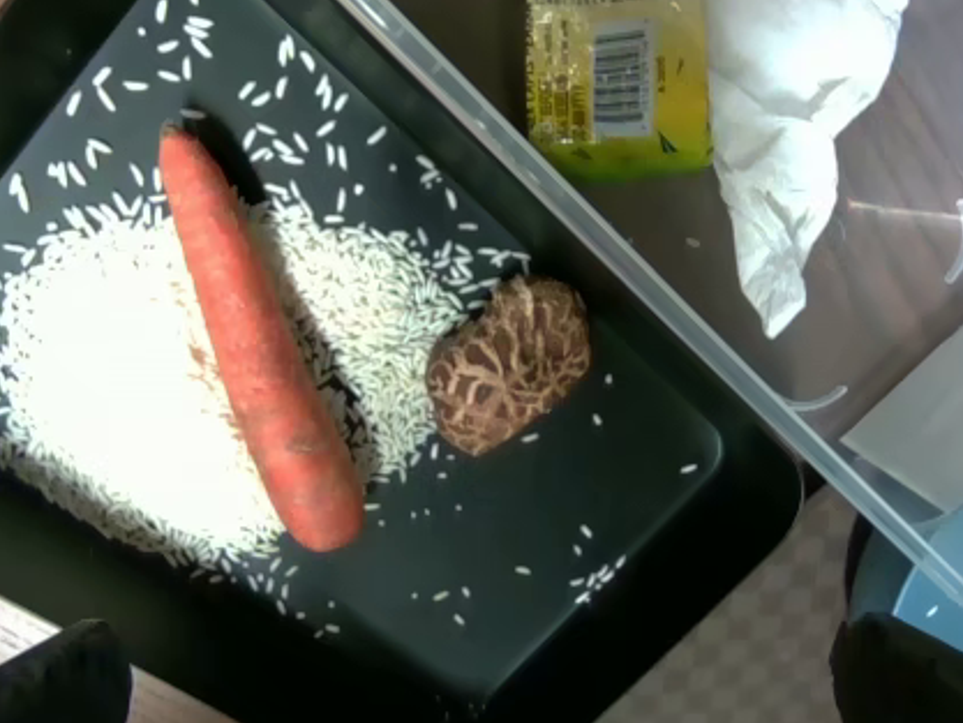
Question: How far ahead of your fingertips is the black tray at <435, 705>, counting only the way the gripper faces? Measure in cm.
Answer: 14.9

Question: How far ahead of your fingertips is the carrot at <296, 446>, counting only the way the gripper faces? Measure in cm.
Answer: 12.7

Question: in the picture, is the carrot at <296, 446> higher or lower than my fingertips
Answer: higher

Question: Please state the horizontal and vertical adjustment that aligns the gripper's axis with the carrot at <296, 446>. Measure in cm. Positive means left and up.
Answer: [5.6, -4.4]

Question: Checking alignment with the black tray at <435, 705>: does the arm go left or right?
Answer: left

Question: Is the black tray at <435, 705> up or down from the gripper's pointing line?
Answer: down

